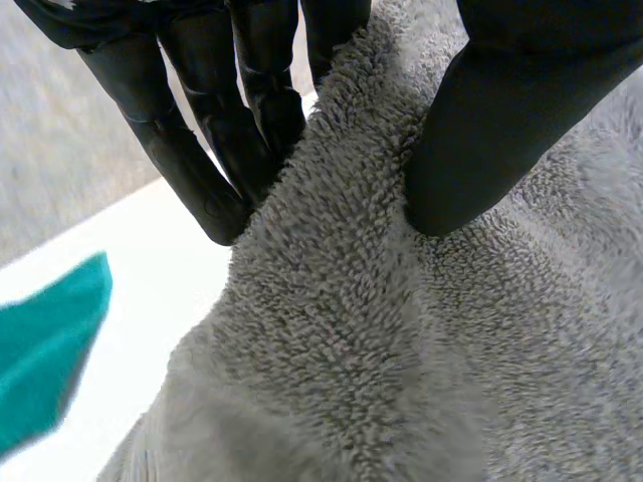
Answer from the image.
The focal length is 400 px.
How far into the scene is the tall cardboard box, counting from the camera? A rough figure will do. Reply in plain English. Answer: No tall cardboard box in view, so I can't say.
